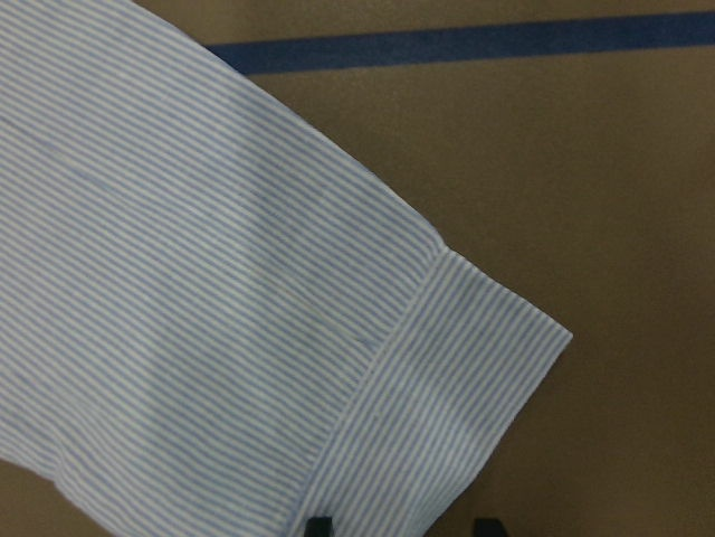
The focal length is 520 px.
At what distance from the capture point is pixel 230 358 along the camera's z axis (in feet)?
0.505

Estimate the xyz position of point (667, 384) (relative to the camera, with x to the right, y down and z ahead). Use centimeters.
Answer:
(9.0, 3.4, 15.0)

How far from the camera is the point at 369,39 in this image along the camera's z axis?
15.6 cm

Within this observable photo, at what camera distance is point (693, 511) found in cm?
15.0

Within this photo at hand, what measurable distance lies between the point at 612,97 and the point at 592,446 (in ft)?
0.336

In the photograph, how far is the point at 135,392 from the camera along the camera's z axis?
0.153 m

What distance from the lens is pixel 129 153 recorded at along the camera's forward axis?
0.520ft

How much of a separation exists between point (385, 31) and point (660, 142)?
3.43 inches

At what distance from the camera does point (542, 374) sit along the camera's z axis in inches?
5.87

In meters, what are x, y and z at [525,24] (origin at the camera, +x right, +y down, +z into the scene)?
(0.049, -0.072, 0.153)

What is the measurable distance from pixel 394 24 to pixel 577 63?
0.055 meters

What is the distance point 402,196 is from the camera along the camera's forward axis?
155 mm

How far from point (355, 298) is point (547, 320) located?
0.055 meters

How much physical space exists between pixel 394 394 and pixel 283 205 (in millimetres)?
65

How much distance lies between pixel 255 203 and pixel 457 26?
8.0 centimetres

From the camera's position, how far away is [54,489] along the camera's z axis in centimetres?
16.2

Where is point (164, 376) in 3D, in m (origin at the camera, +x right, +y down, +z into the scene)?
(-0.058, 0.033, 0.153)

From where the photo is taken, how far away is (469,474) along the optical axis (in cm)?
15.0
